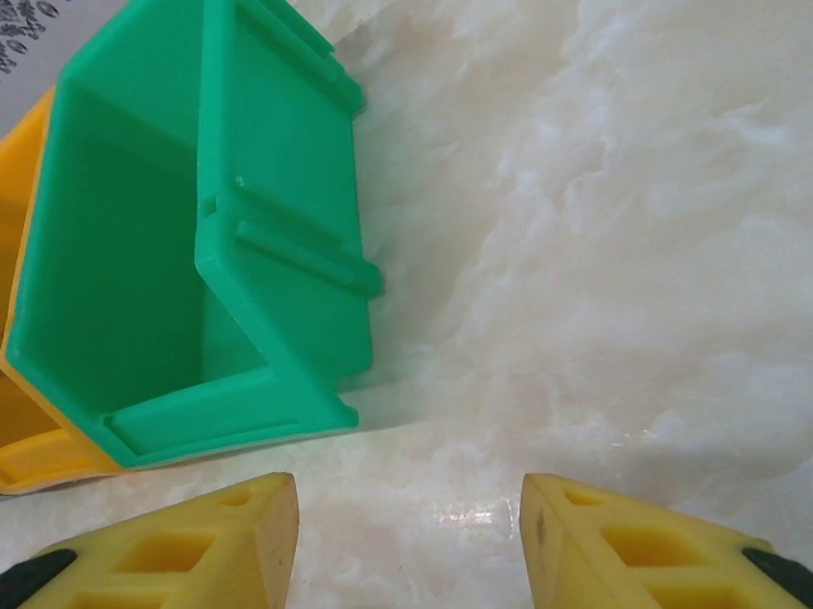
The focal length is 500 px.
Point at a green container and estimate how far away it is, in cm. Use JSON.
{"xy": [216, 146], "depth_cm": 13.9}
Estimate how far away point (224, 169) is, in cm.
13.6
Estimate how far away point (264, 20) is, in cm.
17.3
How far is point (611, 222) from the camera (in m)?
0.151
